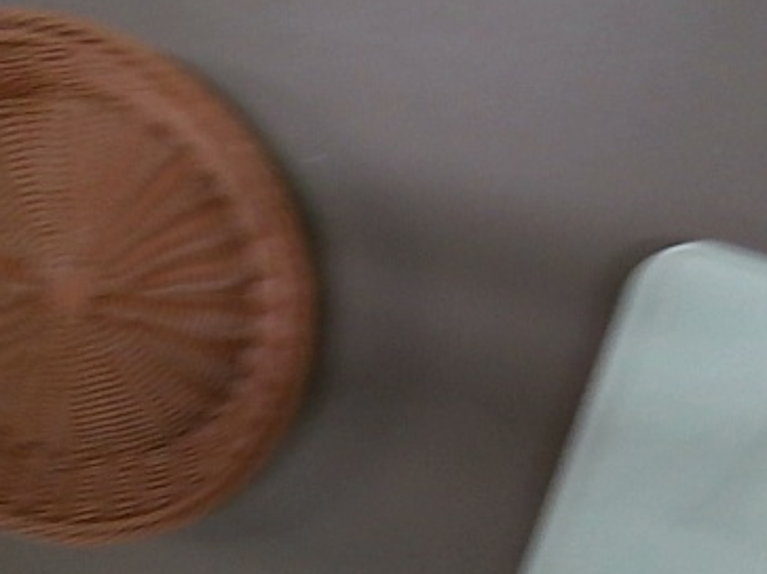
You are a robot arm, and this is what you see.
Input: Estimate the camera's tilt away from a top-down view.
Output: ~15 deg
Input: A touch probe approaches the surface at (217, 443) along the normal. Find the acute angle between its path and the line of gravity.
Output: ~48 deg
